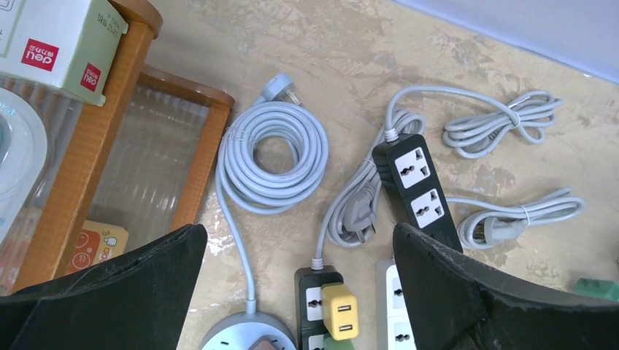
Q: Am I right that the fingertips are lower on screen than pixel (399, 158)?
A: yes
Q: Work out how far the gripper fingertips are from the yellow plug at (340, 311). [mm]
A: 170 millimetres
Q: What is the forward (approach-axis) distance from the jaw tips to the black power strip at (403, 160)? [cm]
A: 14.9 centimetres
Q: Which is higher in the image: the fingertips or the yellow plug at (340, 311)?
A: the fingertips
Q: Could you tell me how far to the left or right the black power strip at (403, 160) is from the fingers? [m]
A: right by 0.099 metres
